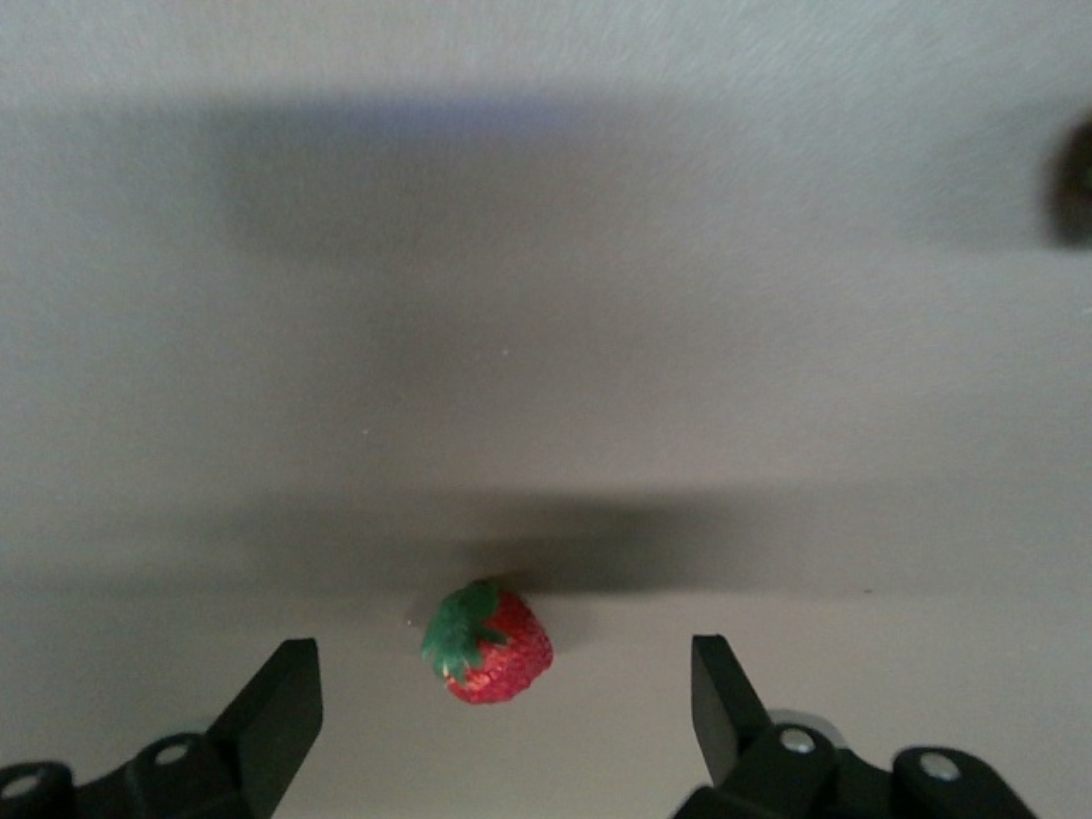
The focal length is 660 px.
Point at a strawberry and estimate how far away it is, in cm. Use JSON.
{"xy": [487, 647], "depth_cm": 18.2}
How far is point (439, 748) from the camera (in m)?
0.229
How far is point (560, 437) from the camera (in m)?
0.171
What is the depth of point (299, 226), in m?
0.149
